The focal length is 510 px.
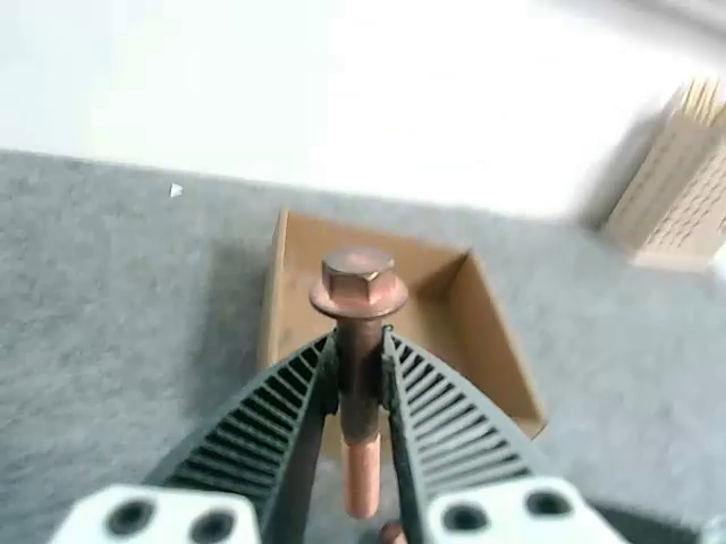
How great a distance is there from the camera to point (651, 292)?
547mm

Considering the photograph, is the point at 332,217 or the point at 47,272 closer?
the point at 47,272

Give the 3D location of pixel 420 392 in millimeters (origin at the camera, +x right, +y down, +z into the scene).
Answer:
(11, 24, 103)

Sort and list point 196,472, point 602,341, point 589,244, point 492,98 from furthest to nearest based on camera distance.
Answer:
point 589,244 → point 492,98 → point 602,341 → point 196,472

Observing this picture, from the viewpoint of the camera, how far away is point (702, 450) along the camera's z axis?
375 millimetres

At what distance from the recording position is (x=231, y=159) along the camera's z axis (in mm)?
456

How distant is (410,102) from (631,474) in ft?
1.134

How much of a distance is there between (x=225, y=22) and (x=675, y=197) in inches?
18.95

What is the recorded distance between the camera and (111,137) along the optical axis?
414 millimetres

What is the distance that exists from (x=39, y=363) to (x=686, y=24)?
2.028 ft

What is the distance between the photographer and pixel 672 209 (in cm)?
55.9

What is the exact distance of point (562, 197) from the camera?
0.610 m

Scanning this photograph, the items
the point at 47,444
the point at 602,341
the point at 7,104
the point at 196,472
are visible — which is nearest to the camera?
the point at 196,472

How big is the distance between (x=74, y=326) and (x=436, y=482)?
0.275m

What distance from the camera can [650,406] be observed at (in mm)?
397

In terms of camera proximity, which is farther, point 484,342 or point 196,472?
point 484,342

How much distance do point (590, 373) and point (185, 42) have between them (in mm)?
402

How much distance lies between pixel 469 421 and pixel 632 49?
1.768 feet

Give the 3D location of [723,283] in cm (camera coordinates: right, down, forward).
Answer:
(43.9, 1.4, 62.5)

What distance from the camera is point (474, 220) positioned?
0.560 m

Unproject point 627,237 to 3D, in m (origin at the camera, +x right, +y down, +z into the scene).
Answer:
(0.311, -0.041, 0.605)

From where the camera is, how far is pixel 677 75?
54.2cm
